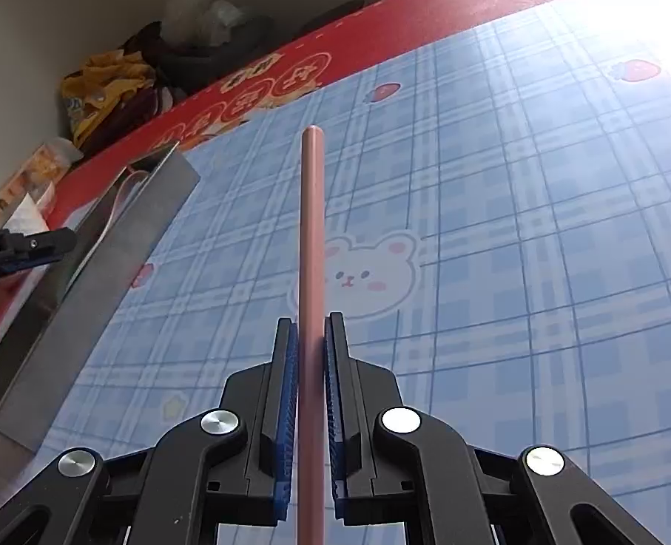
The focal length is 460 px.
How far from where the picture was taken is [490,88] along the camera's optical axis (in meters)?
0.248

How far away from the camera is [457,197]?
8.04 inches

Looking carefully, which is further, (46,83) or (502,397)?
(46,83)

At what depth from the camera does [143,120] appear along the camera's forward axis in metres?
0.887

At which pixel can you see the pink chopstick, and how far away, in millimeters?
(311, 221), 139 millimeters

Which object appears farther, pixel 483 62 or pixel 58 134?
pixel 58 134

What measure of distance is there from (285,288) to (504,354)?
0.117m

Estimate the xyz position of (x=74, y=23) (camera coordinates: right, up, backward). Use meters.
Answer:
(-0.764, 0.717, -1.033)

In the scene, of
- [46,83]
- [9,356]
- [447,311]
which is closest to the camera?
[447,311]

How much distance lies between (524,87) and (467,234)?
4.37 inches

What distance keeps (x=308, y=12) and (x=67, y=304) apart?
3.833 ft

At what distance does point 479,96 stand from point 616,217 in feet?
0.429

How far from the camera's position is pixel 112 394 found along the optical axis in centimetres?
24.3

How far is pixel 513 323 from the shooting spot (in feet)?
0.493

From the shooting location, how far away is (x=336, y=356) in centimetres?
10.3

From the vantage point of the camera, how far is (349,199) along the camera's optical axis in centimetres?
24.9

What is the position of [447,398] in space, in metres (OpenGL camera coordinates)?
(0.037, -0.042, -0.146)

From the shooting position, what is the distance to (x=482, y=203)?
7.63 inches
